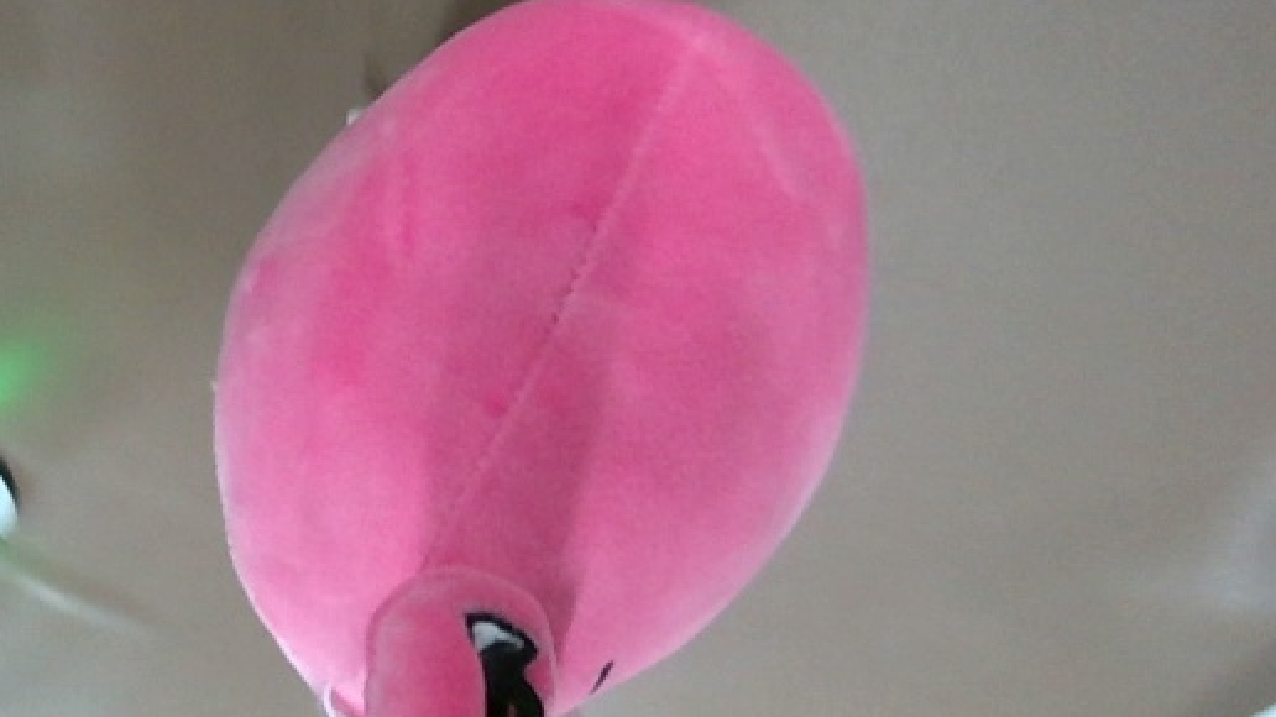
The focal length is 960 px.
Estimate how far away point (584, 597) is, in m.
0.160
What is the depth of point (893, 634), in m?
0.665
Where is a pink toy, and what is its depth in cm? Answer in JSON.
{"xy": [547, 315], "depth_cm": 16.7}
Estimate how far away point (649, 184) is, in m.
0.176
